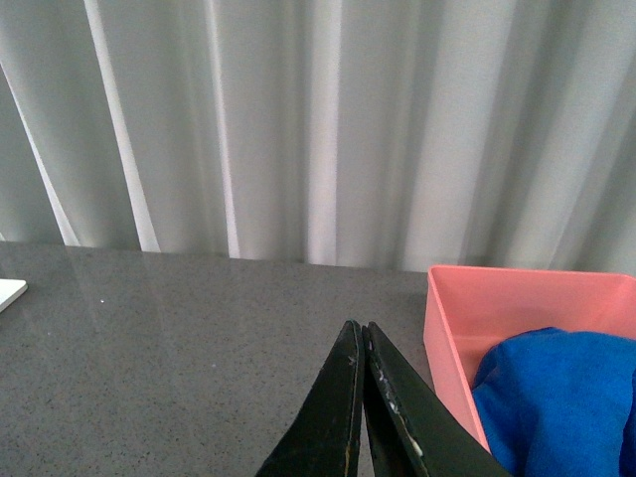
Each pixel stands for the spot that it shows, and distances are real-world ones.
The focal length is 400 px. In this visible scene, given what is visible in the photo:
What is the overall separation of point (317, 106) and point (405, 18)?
0.511 ft

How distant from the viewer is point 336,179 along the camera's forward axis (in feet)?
1.903

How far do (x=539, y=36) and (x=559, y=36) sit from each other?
24 mm

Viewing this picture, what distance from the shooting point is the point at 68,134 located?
61.7 cm

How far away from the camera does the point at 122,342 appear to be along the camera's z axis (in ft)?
1.663

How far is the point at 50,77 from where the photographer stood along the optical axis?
1.877 ft

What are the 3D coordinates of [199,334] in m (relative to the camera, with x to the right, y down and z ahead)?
(-0.157, 0.120, 0.521)

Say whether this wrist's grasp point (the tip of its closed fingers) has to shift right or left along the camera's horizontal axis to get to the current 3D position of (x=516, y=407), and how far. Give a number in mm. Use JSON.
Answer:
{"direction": "right", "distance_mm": 167}

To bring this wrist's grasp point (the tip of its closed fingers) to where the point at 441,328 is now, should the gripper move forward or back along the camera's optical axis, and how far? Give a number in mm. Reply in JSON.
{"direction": "forward", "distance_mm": 293}

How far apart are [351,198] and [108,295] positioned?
396mm

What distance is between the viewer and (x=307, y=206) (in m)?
0.643

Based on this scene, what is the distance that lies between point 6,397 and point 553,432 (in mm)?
537

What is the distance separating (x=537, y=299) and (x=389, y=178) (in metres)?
0.267

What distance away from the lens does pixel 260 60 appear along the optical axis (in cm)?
53.5

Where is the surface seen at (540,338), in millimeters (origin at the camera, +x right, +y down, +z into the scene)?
(218, 94, 387)

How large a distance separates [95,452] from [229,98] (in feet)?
1.453

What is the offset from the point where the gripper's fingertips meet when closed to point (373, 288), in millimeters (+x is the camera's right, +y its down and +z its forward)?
(77, 48, 518)

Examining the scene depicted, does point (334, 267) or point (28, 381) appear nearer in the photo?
point (28, 381)

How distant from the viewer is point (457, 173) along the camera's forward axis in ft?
1.878

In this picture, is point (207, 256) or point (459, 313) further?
point (207, 256)

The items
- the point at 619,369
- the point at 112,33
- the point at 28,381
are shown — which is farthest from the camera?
the point at 112,33

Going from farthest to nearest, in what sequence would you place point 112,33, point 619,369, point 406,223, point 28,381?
point 406,223
point 112,33
point 28,381
point 619,369

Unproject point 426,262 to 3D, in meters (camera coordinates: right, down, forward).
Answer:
(0.181, 0.033, 0.663)

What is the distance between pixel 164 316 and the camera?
55.4 cm

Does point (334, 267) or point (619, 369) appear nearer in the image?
point (619, 369)

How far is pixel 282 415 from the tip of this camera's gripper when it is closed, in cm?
35.0

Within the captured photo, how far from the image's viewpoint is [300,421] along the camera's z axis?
66 mm
